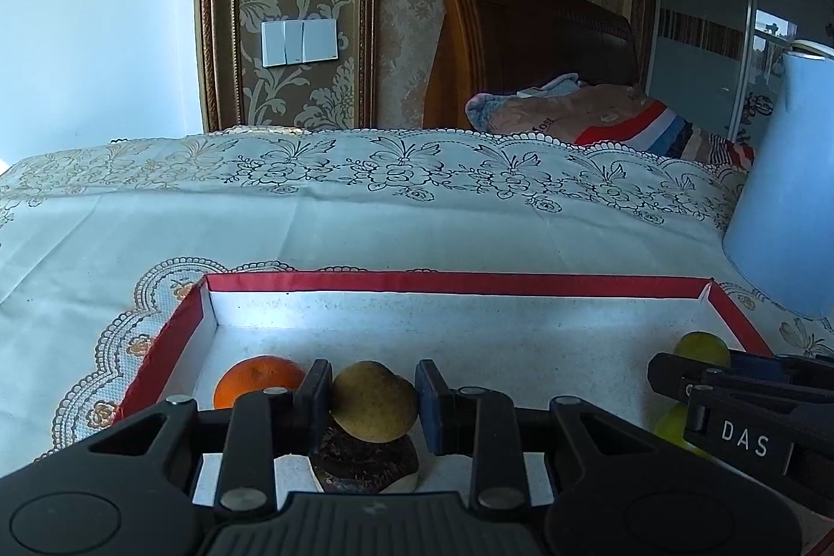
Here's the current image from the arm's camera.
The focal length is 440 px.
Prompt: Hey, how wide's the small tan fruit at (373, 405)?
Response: 2.9 cm

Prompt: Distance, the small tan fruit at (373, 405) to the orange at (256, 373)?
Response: 5.8 cm

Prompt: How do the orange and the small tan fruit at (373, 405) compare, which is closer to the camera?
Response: the small tan fruit

